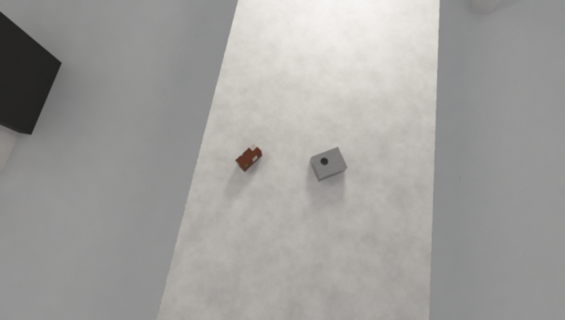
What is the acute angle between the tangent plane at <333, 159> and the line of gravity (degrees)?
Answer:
90
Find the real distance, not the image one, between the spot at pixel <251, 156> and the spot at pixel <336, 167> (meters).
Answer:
0.241
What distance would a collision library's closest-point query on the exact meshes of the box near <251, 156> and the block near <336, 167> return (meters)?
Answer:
0.142
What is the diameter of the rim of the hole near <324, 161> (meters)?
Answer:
0.022
